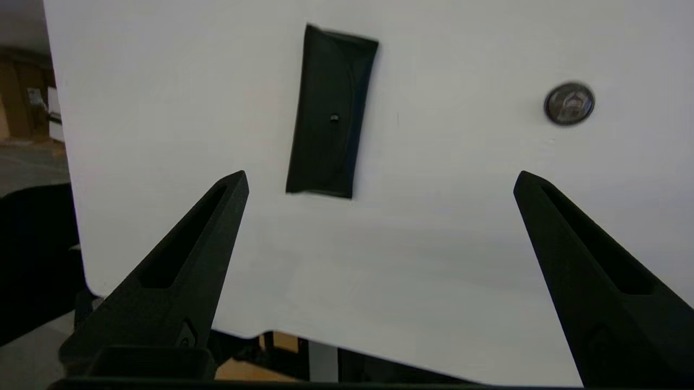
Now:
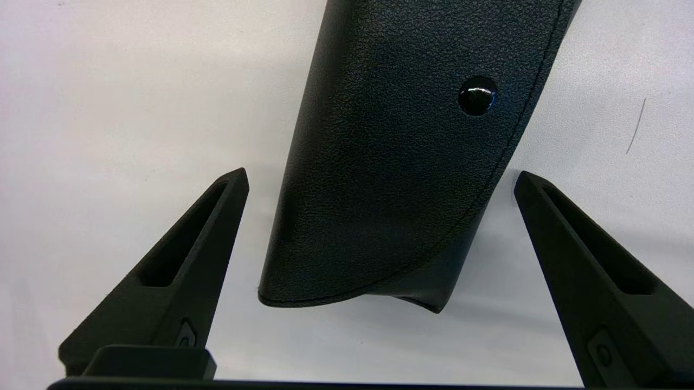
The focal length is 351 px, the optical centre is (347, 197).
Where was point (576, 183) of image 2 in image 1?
[393, 163]
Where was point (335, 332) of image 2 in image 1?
[321, 240]
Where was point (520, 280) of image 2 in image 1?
[383, 204]
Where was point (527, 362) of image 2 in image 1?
[393, 240]
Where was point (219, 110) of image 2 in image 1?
[272, 155]
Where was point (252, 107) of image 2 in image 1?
[283, 152]
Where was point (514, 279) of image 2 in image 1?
[381, 204]
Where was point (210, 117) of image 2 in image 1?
[269, 158]
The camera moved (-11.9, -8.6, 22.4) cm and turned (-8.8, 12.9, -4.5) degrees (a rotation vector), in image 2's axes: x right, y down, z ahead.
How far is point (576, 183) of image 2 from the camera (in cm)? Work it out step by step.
Match in image 1: (393, 163)
Lens distortion: small
Corrected for the turn = (393, 163) rotated by (8.8, -12.9, 4.5) degrees = (318, 108)
Parallax in x = 318 − 576 = -258 px
Pixels from centre = 318 − 347 = -29 px
Depth = (focal length × move right − pixels from centre × move ahead) / parallax = (351 × (-11.9) − (-29) × 22.4) / (-258) = (-4176.9 − (-649.6)) / (-258) = -3527.3 / (-258) = 13.7 cm
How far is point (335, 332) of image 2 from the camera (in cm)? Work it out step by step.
Match in image 1: (321, 240)
Lens distortion: small
Corrected for the turn = (321, 240) rotated by (8.8, -12.9, 4.5) degrees = (238, 181)
Parallax in y = 181 − 332 = -151 px
Pixels from centre = 181 − 197 = -16 px
Depth = (focal length × move down − pixels from centre × move ahead) / parallax = (351 × (-8.6) − (-16) × 22.4) / (-151) = (-3018.6 − (-358.4)) / (-151) = -2660.2 / (-151) = 17.6 cm
